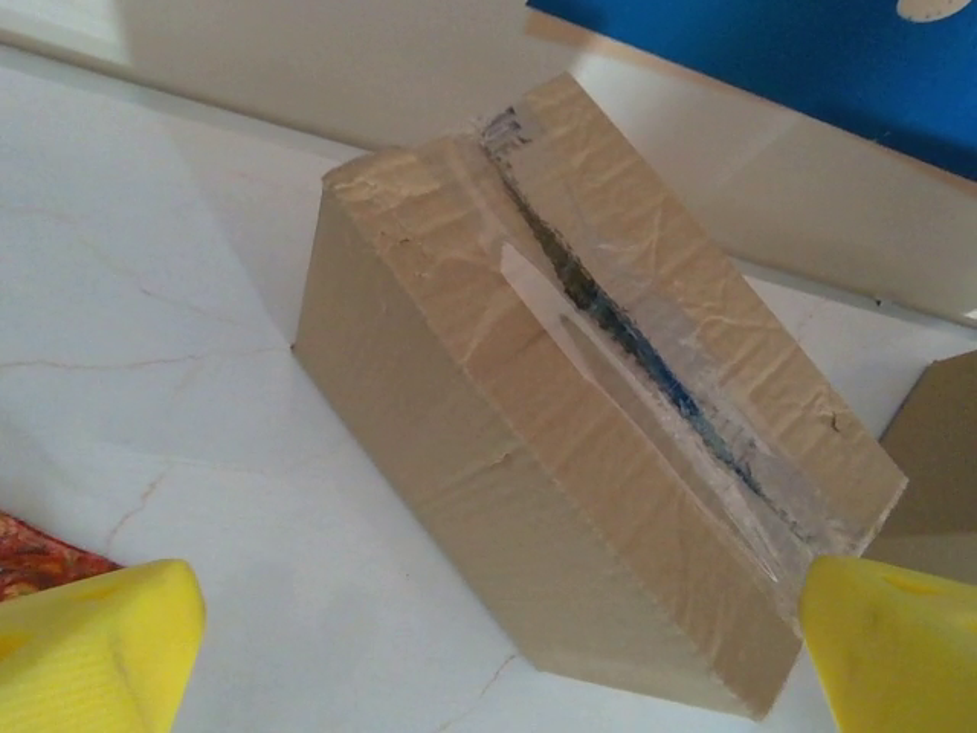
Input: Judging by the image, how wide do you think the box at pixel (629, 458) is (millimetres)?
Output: 227 mm
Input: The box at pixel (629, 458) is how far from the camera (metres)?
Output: 0.210 m
